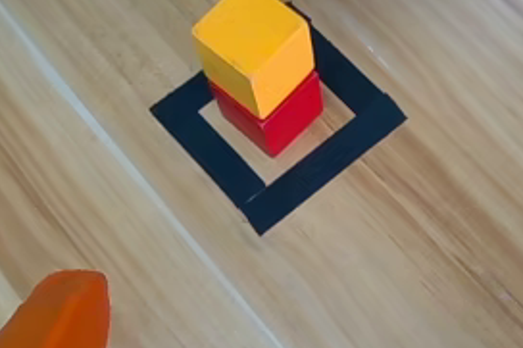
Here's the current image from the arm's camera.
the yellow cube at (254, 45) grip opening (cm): 5.3
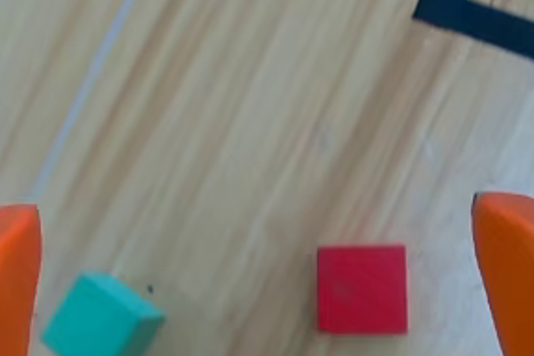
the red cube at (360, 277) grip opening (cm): 3.8
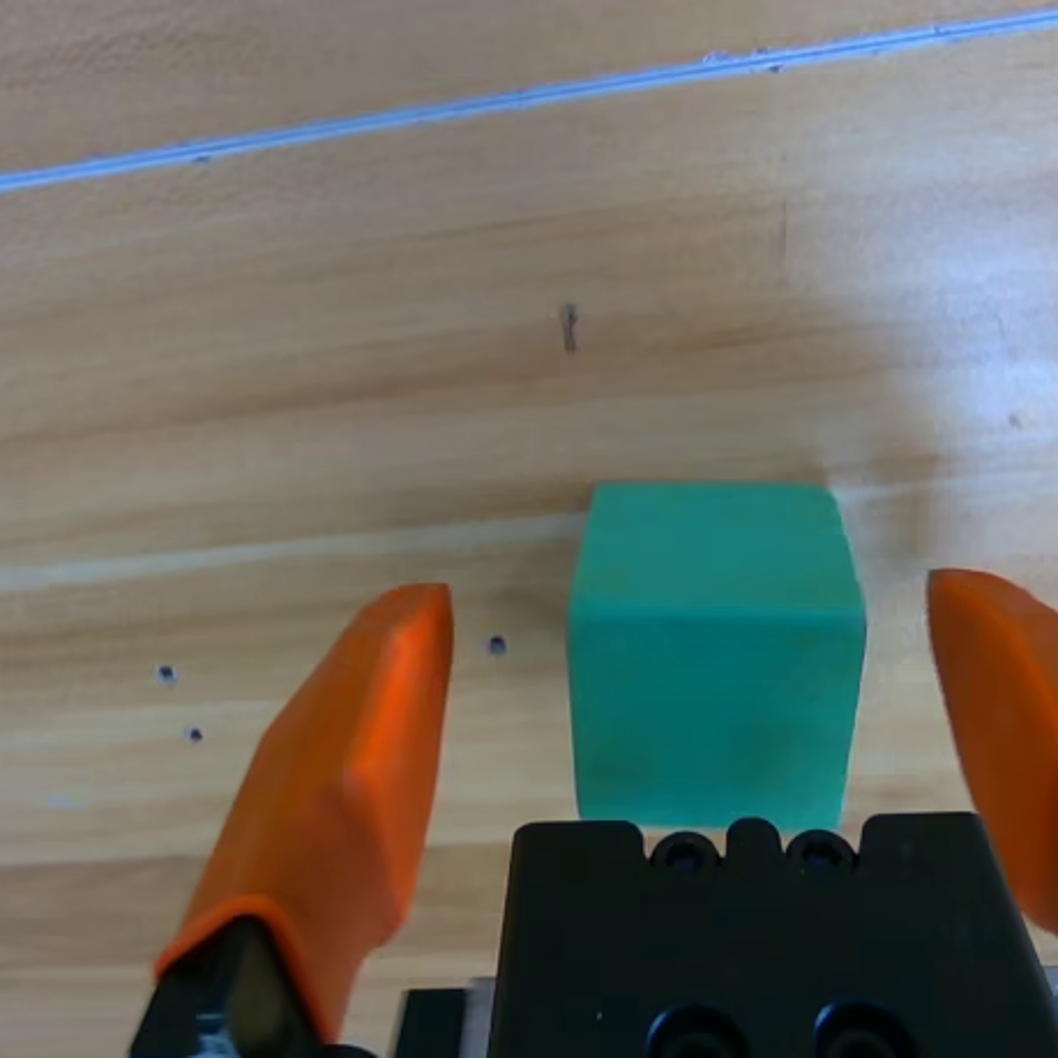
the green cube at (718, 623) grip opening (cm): 4.0
